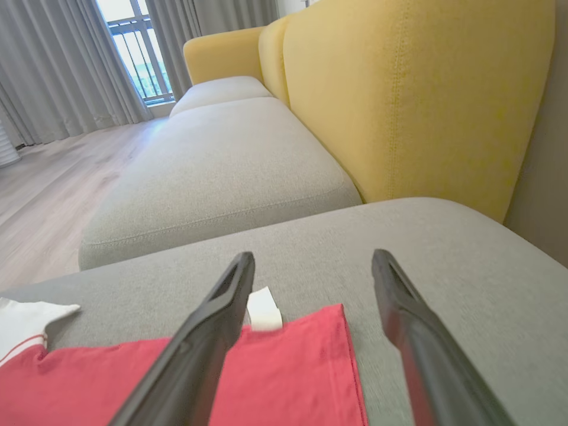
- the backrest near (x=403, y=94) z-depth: 451 mm
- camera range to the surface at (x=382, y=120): 495 mm
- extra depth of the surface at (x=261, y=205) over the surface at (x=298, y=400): 358 mm
